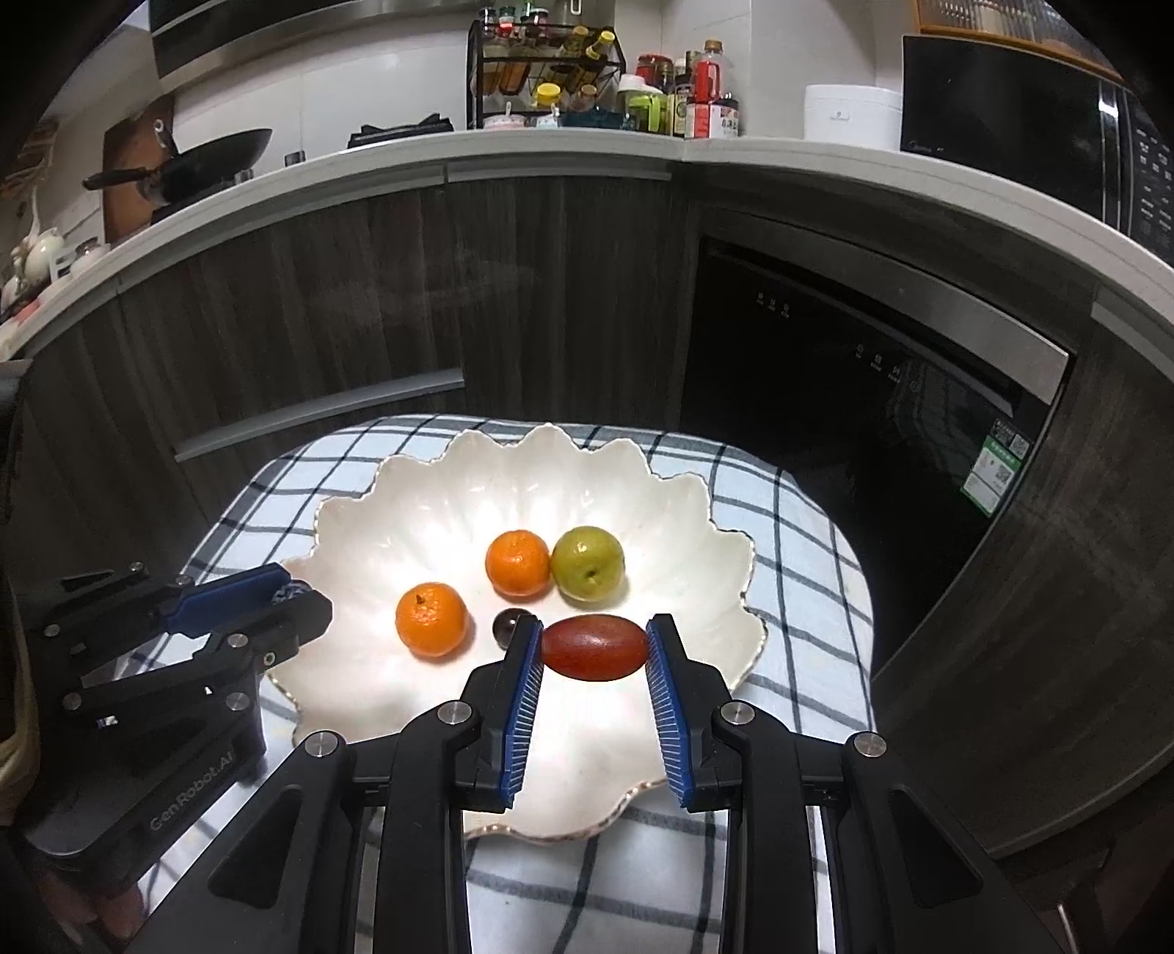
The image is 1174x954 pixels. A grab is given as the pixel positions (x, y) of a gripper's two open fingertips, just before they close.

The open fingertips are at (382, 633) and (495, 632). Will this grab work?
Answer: Yes

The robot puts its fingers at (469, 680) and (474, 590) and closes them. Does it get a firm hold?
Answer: No

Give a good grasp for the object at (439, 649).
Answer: [[390, 652], [484, 610]]

